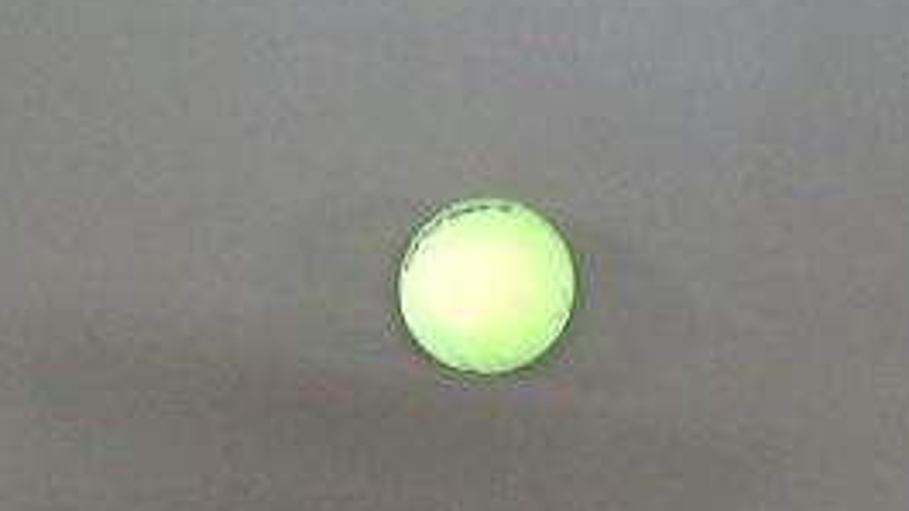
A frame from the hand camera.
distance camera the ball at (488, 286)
It's roughly 52.1cm from the lens.
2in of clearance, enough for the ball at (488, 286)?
No.
